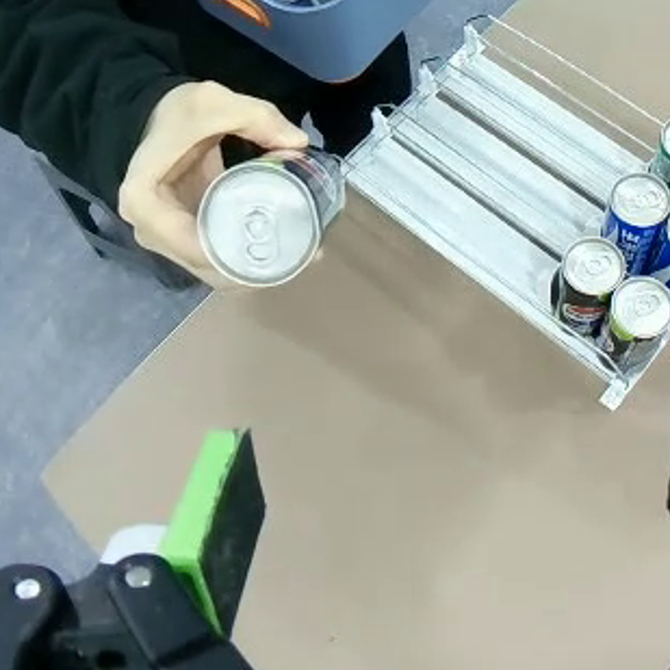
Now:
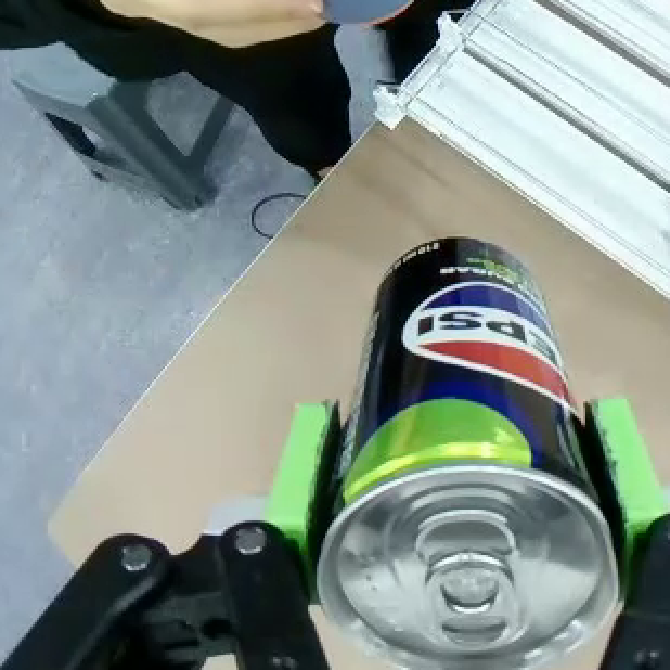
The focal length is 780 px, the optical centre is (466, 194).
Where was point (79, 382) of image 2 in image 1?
[65, 432]
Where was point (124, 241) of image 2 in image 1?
[117, 312]
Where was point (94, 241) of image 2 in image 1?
[90, 310]
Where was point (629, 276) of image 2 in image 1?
[498, 303]
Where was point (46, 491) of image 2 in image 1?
[26, 527]
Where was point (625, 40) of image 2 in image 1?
[510, 132]
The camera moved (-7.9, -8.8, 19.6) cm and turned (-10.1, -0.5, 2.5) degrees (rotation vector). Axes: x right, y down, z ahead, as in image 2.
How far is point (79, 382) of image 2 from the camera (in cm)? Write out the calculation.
Same point in image 1: (65, 432)
Lens distortion: too large to triangulate
Depth by eye ~ 144.1 cm
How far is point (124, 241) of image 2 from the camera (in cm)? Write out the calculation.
Same point in image 1: (117, 312)
Lens distortion: too large to triangulate
Depth by eye ~ 153.5 cm
